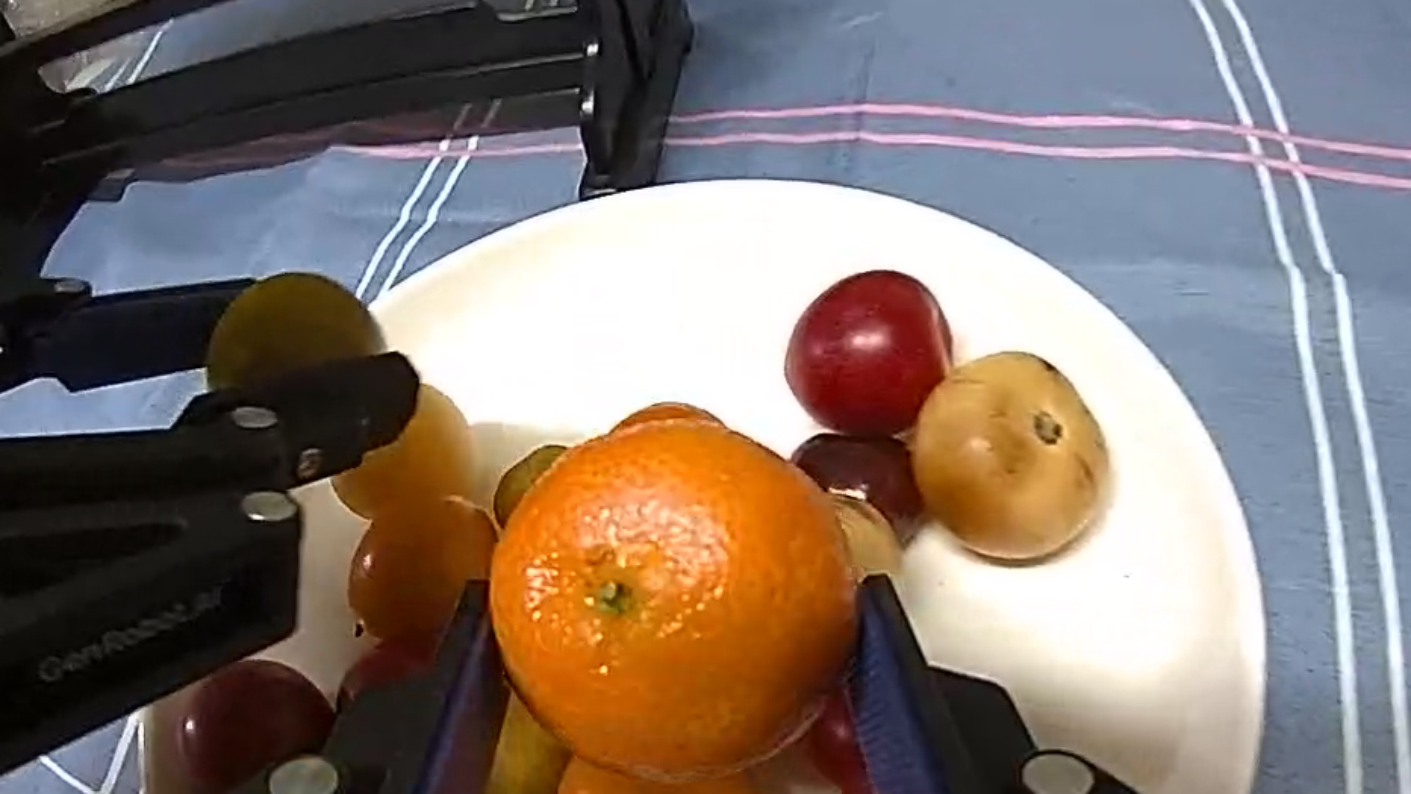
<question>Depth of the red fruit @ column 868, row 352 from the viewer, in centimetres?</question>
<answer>21.0</answer>
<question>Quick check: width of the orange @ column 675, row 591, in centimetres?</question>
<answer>4.2</answer>
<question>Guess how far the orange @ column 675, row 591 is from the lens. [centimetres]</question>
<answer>9.7</answer>
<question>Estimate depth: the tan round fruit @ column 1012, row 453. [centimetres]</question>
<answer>18.5</answer>
